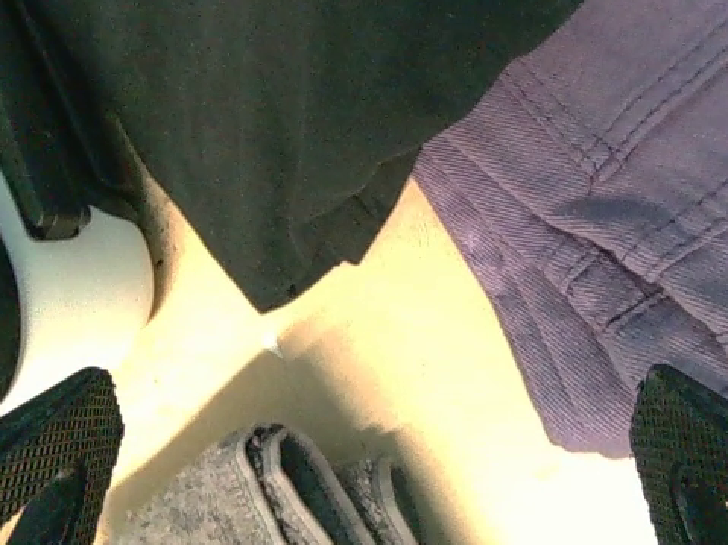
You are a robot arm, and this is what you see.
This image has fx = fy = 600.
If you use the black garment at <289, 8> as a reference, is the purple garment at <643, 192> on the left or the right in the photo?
Right
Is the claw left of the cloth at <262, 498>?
No
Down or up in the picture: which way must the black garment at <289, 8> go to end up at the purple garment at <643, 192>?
Down
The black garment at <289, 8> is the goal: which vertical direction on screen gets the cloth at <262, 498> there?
Up
